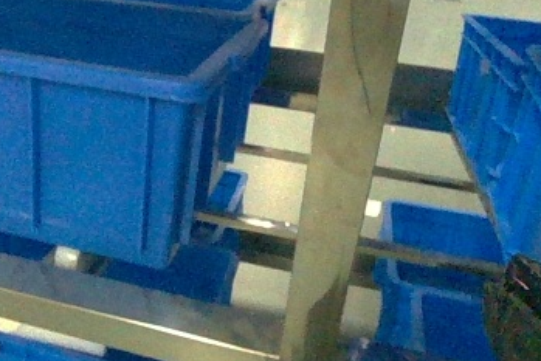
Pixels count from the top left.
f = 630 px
Operator: Which way should the end effector shift to line up with the blue crate near (x=37, y=115), left or right?
Robot: left
Operator: Determine if the end effector, advanced 800 mm along its pointing direction, would still be short of the blue crate near (x=37, y=115).
Robot: no
